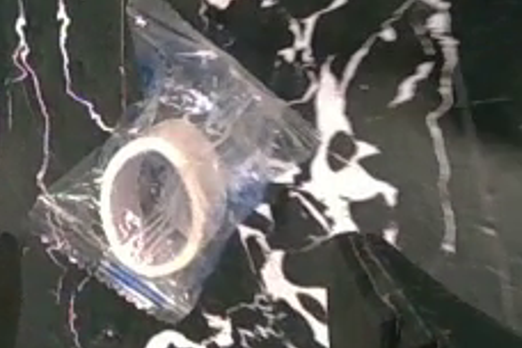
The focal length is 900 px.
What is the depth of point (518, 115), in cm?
17.5
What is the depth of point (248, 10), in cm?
19.1
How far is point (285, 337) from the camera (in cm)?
22.4
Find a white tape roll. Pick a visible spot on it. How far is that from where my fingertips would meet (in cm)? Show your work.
Where the fingertips would meet: pixel (172, 247), depth ≈ 14.9 cm
White tape roll: pixel (161, 200), depth ≈ 20.7 cm
Forward = object depth - fingertip depth = 20.7 - 14.9 = 5.8 cm
Right of the fingertips ≈ -0.6 cm
Down from the fingertips ≈ -0.4 cm
Straight-line distance = √(forward² + right² + down²) = √(5.8² + (-0.6)² + (-0.4)²) = 5.8 cm
